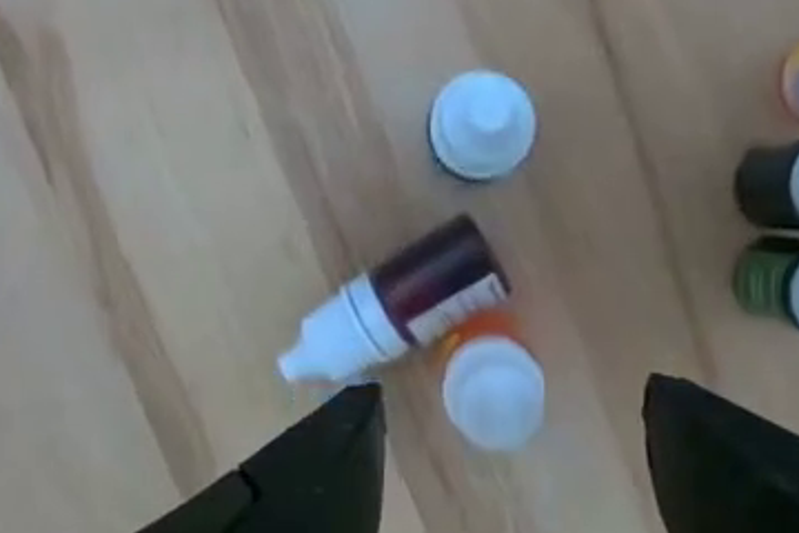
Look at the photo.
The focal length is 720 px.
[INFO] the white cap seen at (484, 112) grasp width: 1.7 centimeters.
